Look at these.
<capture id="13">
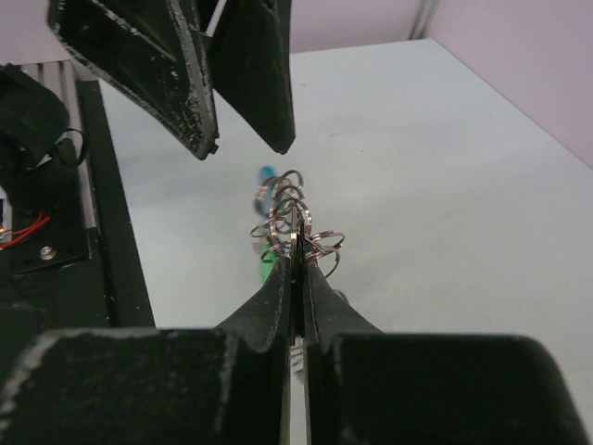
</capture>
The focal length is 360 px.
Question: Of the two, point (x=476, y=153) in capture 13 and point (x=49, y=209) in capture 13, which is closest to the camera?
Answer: point (x=49, y=209) in capture 13

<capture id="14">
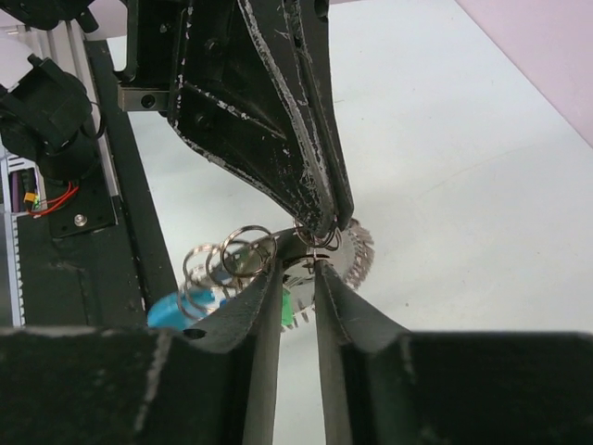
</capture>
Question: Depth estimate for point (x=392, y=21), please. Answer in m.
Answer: 0.702 meters

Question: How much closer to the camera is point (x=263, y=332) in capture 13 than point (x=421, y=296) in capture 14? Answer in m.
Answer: 0.371 meters

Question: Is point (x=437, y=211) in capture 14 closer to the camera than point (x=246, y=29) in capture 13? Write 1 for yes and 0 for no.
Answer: 0

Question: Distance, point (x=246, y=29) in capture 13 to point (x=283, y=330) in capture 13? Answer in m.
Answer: 0.153 meters

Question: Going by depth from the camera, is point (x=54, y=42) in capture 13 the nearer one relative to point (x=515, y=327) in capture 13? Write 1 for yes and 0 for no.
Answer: 0

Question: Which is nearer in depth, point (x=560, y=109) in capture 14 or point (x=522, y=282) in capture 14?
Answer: point (x=522, y=282) in capture 14

